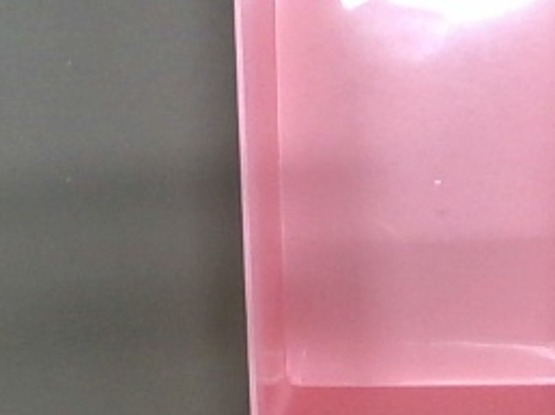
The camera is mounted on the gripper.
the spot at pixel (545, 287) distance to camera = 0.579 metres
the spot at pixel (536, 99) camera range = 0.553 metres
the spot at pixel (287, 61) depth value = 0.571 metres
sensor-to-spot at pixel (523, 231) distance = 0.573 metres
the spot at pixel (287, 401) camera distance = 0.594 metres
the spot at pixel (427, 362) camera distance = 0.602 metres
